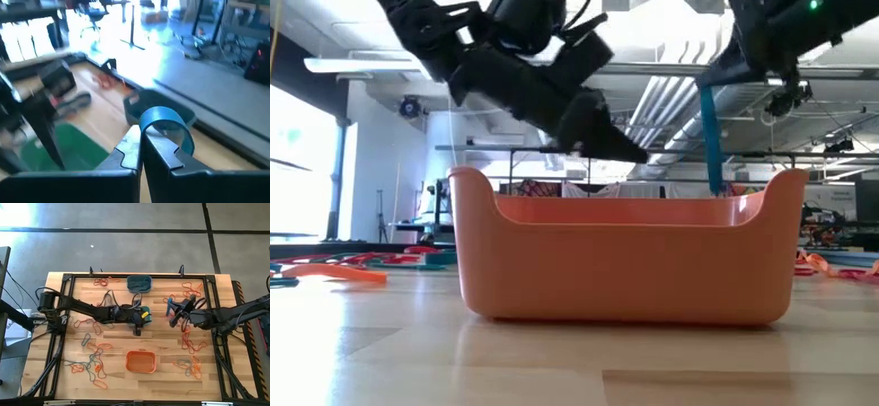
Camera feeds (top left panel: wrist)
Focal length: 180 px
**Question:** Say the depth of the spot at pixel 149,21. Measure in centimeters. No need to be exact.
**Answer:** 462 centimeters.

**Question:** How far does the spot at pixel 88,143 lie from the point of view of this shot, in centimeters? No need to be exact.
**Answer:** It's about 33 centimeters away.

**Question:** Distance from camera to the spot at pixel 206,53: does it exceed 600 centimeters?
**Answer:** No.

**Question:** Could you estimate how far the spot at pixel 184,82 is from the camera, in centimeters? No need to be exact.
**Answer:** It's roughly 239 centimeters from the lens.

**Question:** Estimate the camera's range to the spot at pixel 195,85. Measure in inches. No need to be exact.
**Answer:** The depth is 94 inches.

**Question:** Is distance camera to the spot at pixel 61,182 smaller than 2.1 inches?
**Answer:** Yes.

